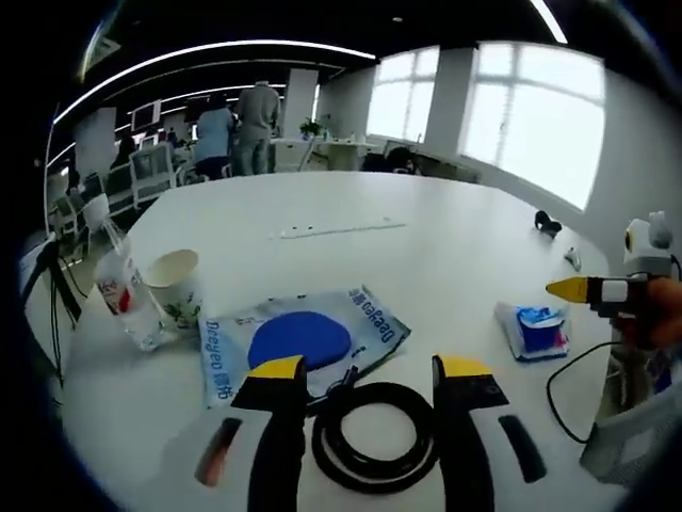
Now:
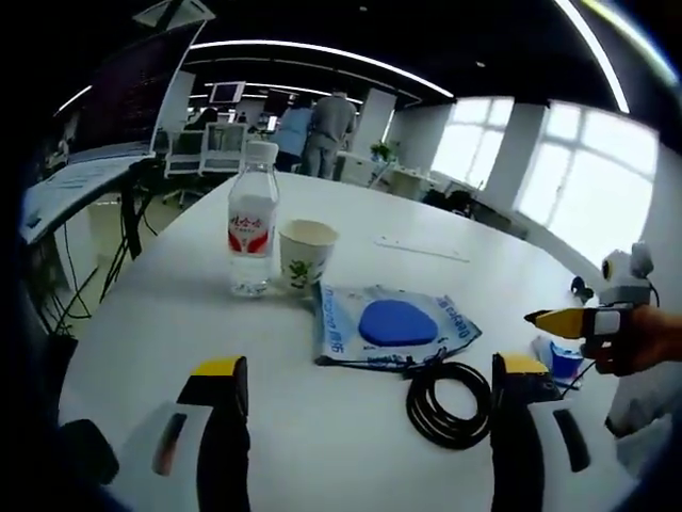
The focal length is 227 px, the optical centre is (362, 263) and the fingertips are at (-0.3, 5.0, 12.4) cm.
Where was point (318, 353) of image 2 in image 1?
[205, 404]
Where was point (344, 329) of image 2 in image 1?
[233, 367]
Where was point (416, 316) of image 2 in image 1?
[320, 326]
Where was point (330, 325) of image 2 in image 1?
[215, 367]
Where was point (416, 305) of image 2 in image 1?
[320, 311]
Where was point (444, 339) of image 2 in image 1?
[360, 351]
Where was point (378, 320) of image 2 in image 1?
[270, 346]
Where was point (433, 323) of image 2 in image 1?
[344, 331]
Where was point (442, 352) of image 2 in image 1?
[350, 375]
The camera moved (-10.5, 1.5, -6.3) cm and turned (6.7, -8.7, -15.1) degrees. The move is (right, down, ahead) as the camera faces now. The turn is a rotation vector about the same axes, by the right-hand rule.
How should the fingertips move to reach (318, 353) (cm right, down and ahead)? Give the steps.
Same point in image 1: (205, 404)
Lens distortion: too large to triangulate
Estimated depth: about 21.7 cm
Right of the camera: about -4.6 cm
Down from the camera: about 9.3 cm
From the fingertips = (right, down, depth) - fingertips = (-4.6, 9.3, 21.7) - (-0.3, 5.0, 12.4) = (-4.3, 4.3, 9.3) cm
Between the fingers? no
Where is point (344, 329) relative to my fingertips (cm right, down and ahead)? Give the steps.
Same point in image 1: (233, 367)
Lens distortion: too large to triangulate
Estimated depth: about 25.0 cm
Right of the camera: about -2.0 cm
Down from the camera: about 7.5 cm
From the fingertips = (right, down, depth) - fingertips = (-2.0, 7.5, 25.0) - (-0.3, 5.0, 12.4) = (-1.7, 2.5, 12.6) cm
Between the fingers? no
